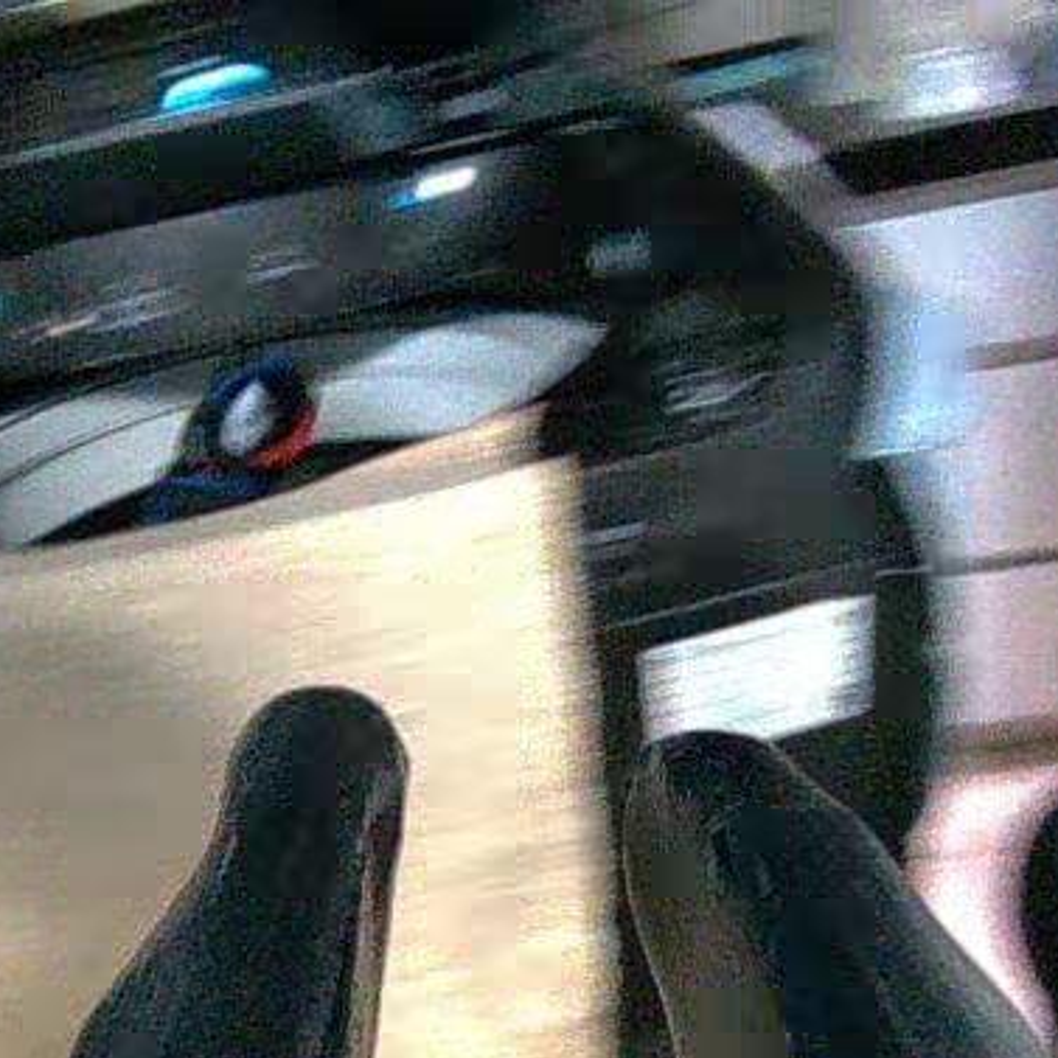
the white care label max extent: 2.7 inches
